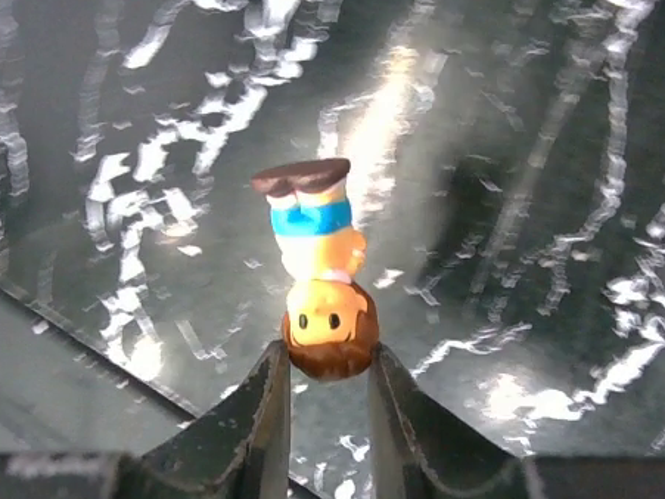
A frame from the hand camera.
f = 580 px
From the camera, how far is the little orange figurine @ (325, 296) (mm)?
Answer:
129mm
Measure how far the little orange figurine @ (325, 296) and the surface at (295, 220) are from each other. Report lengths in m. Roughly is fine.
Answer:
0.02m
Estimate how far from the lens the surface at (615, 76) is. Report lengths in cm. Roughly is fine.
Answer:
15cm
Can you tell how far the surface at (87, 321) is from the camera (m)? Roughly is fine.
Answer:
0.25m
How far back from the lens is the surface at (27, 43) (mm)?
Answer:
229mm
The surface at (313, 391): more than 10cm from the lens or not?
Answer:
yep
